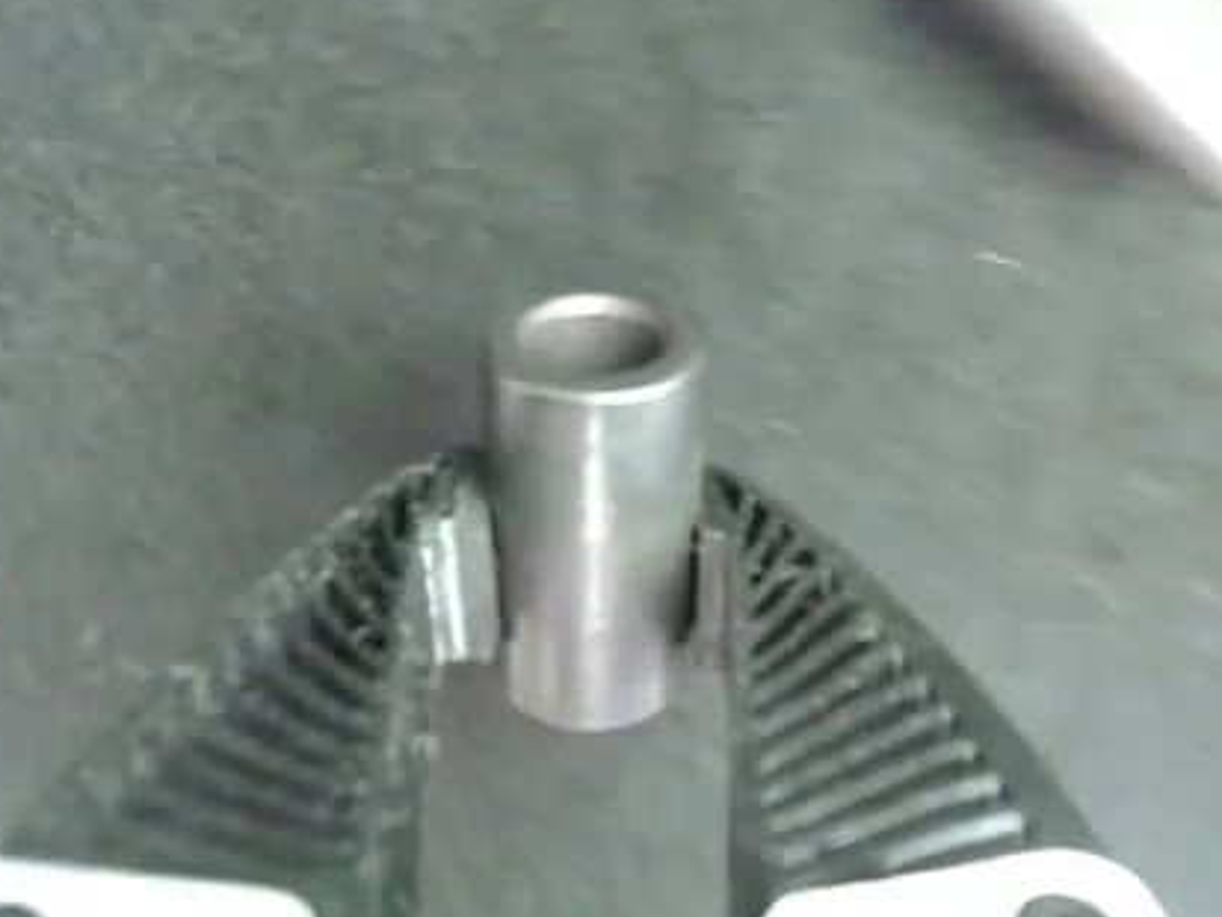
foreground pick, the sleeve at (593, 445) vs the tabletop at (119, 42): the sleeve
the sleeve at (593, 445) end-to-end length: 4.1cm
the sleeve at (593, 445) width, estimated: 1.8cm
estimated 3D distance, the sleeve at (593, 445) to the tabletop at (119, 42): 7.2cm
